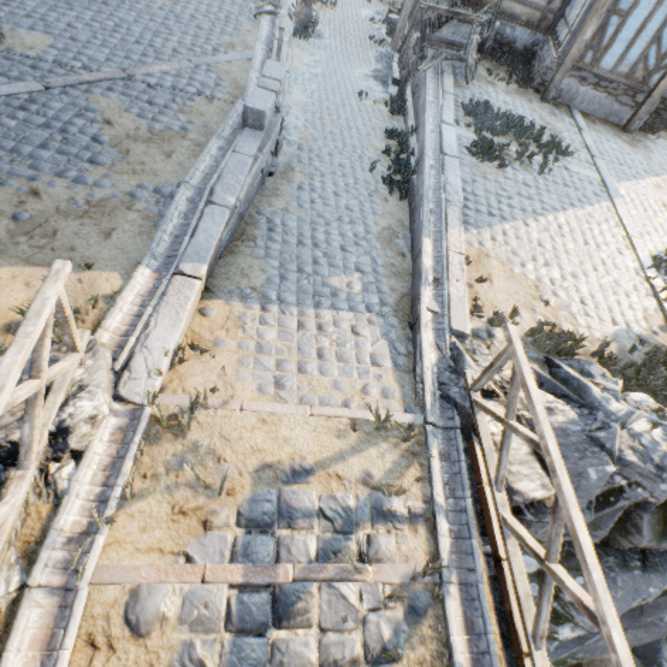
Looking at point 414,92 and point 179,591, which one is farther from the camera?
point 414,92

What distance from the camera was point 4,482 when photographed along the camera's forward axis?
3.95 m

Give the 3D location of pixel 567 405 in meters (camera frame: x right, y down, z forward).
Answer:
(2.92, 0.87, 5.64)

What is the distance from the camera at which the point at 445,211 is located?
779 centimetres

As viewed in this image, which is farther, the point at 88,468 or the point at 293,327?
the point at 293,327

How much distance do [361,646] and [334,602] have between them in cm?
37

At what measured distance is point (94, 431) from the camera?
14.1ft

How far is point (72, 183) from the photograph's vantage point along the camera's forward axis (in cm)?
629

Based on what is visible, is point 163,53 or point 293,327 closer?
point 293,327

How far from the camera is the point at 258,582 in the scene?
4.00m

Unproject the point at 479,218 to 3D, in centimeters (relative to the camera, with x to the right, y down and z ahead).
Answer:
(270, -214, 808)

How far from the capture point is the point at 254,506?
14.2 ft

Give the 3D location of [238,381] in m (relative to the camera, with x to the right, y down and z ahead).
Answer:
(-1.04, 0.51, 5.15)

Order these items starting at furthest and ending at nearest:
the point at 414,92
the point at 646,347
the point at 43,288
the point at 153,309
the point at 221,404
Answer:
the point at 414,92
the point at 646,347
the point at 153,309
the point at 221,404
the point at 43,288

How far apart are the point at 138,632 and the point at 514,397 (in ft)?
12.2

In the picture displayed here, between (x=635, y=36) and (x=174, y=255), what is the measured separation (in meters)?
13.2

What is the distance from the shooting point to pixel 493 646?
405cm

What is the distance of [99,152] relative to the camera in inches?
267

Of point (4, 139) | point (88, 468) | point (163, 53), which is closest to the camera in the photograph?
point (88, 468)

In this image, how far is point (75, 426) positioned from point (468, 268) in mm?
5682

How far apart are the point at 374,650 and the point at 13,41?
10.7m

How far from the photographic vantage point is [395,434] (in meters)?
5.08

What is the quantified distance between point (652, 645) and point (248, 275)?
1231cm
